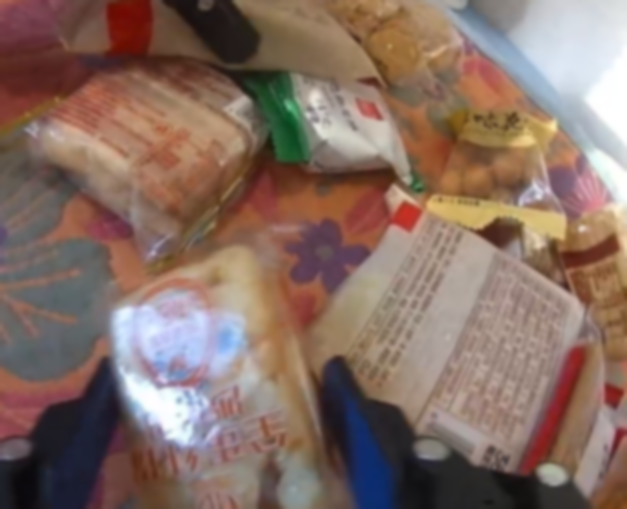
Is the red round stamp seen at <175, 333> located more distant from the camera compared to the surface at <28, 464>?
Yes

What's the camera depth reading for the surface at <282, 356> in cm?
9.8 cm

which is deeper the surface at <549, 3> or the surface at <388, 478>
The surface at <549, 3>

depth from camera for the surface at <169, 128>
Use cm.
12.5 cm

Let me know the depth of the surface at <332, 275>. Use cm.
16.3 cm

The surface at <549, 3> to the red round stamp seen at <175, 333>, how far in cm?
42.2 cm

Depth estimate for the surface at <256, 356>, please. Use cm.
9.7 cm

